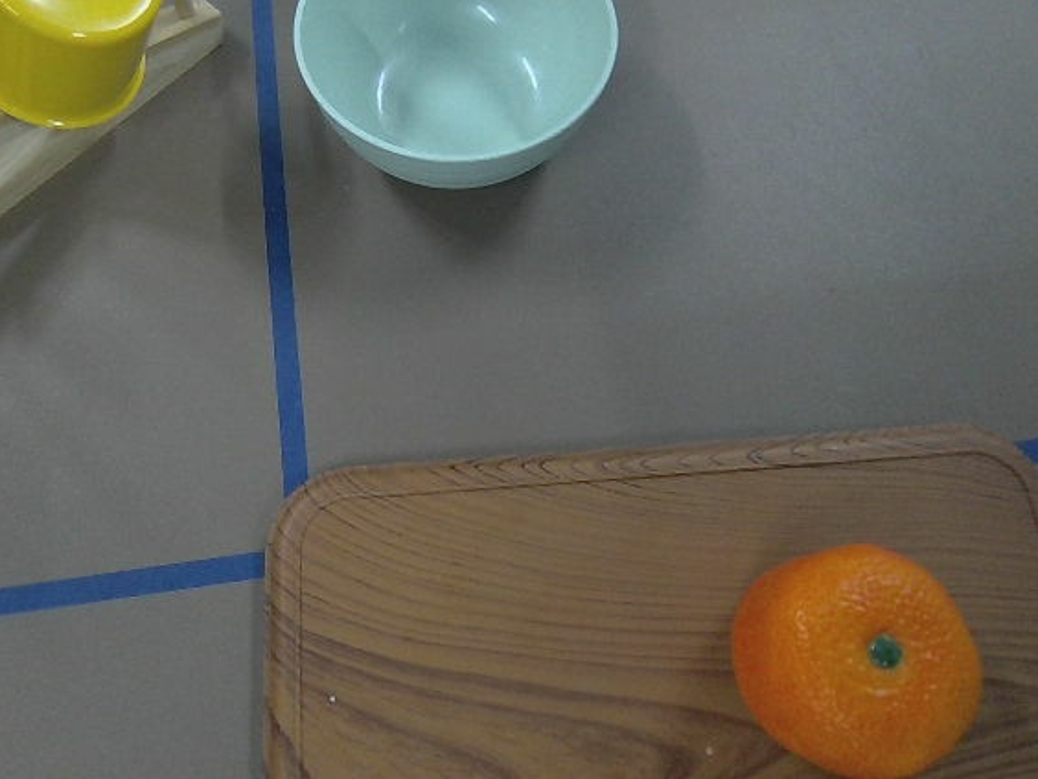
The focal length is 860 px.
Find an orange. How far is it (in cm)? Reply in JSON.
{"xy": [854, 658], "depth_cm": 25.4}
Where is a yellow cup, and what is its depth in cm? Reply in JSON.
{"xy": [50, 8], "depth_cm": 29.9}
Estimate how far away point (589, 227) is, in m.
0.38
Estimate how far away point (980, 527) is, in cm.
31.6
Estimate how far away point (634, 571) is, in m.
0.31
